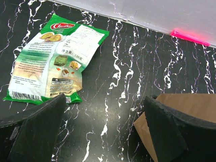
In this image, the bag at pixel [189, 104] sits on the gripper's right.
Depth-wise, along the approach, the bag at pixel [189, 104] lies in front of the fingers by 3.8cm.
